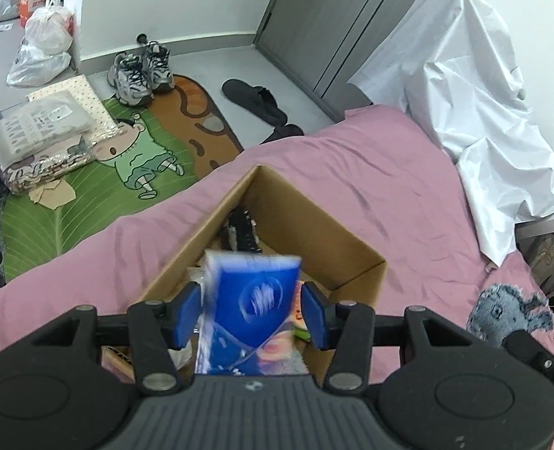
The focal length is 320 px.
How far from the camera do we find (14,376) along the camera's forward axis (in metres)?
0.046

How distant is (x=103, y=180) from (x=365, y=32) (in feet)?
3.629

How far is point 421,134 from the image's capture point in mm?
630

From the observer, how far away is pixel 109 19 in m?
0.839

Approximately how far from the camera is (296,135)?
1.134m

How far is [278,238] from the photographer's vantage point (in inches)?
12.96

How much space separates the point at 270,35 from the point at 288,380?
165.6 centimetres

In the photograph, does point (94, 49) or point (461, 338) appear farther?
point (94, 49)

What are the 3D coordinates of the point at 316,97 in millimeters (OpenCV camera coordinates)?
(190, -588, 1378)

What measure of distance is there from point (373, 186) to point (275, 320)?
385mm

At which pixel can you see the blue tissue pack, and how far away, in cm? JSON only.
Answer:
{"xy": [253, 308], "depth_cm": 13.4}

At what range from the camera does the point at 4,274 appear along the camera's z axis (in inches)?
21.37

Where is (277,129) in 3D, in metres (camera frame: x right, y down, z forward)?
(0.004, -0.351, 1.127)

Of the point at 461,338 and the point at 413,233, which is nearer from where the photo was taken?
the point at 461,338

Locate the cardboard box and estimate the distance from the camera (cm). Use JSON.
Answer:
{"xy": [317, 222], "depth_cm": 29.3}

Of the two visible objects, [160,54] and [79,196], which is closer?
[79,196]

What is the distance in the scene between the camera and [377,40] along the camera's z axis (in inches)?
41.60

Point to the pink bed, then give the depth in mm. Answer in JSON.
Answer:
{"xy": [385, 167], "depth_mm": 512}

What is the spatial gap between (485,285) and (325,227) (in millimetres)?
376

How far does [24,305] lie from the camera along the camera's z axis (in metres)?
0.212
